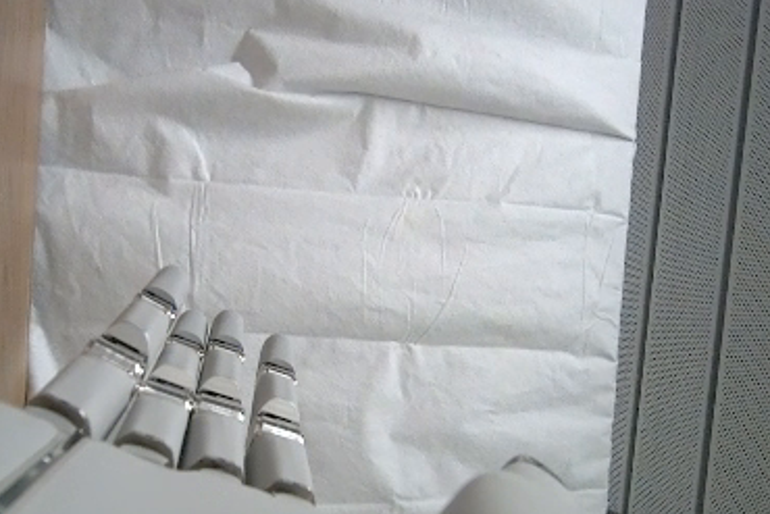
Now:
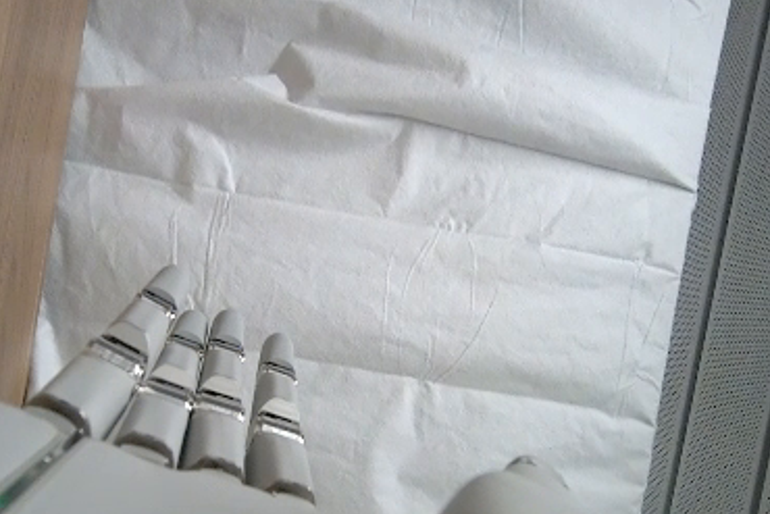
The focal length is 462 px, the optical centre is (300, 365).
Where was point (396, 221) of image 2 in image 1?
[366, 194]
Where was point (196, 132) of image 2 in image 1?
[166, 125]
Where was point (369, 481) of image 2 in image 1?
[365, 443]
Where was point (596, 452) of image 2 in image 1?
[567, 391]
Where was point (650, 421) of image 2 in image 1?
[611, 356]
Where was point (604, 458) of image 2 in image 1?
[574, 396]
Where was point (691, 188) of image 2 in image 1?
[630, 139]
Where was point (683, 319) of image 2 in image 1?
[632, 263]
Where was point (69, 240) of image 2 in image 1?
[52, 244]
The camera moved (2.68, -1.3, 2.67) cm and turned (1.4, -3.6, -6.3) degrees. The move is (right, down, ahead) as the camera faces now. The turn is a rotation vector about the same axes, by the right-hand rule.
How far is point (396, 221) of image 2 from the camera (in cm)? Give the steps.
Match in image 1: (366, 194)
Lens distortion: small, but non-square pixels can throw off triangulation
Estimated depth: about 61.3 cm
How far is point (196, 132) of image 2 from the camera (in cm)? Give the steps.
Match in image 1: (166, 125)
Lens distortion: small, but non-square pixels can throw off triangulation
Estimated depth: about 56.2 cm
